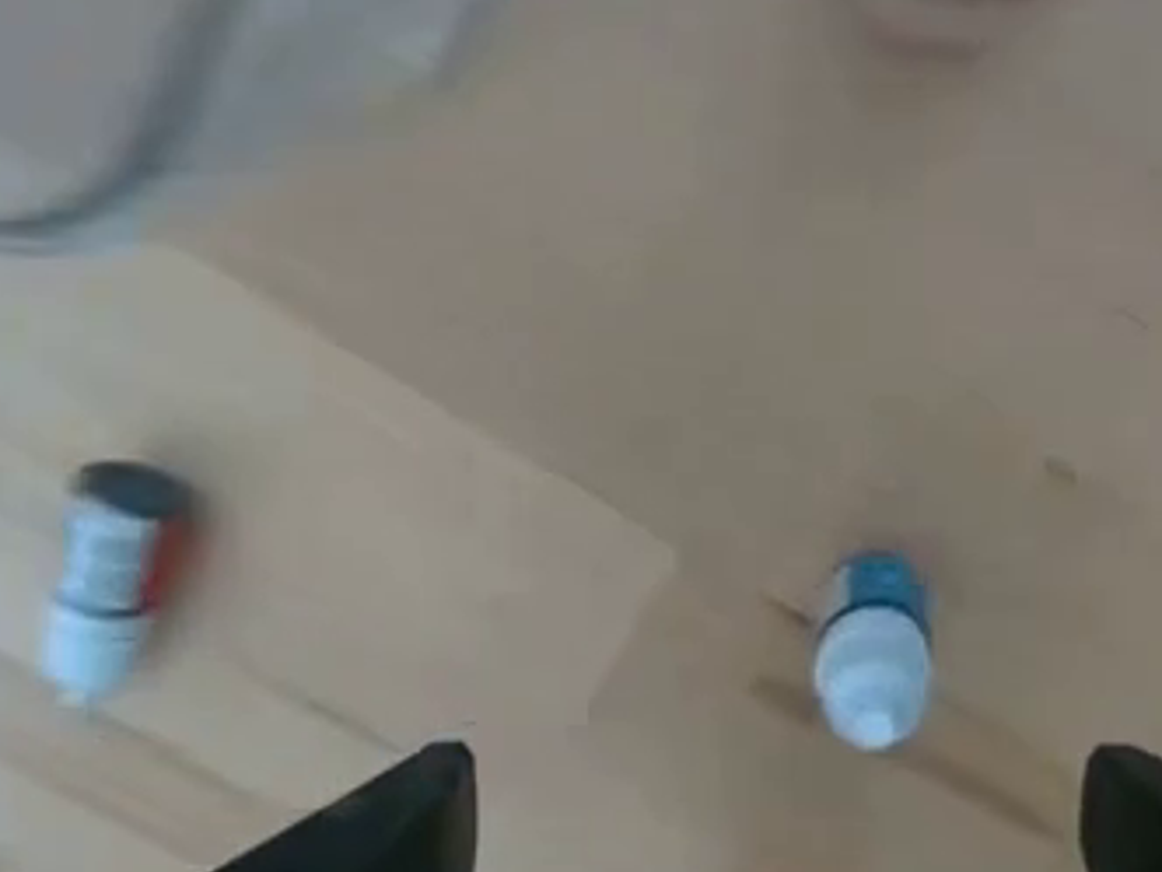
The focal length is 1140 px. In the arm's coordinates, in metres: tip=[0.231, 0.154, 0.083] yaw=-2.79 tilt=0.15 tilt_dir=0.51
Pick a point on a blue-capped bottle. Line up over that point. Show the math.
Blue-capped bottle: pixel (869, 649)
Spot straight below the gripper: (841, 499)
Error right in the picture ≈ 0.006 m
Error up in the picture ≈ -0.015 m
Picture right, in the arm's axes = (cos(yaw), sin(yaw)) = (cos(-2.79), sin(-2.79)) = (-0.939, -0.344)
Picture up, in the arm's axes = (-sin(yaw), cos(yaw)) = (0.344, -0.939)
Move = error right * picture right + error up * picture up = 0.006 * (-0.939, -0.344) + (-0.015) * (0.344, -0.939) = (-0.011, 0.012) m
Goal = tip + move = (0.231, 0.154) + (-0.011, 0.012) = (0.220, 0.166) m
Length of the move = sqrt((-0.011)^2 + 0.012^2) = 0.016 m
Lined up already (within 0.02 m)? 0.016 < 0.02, so yes
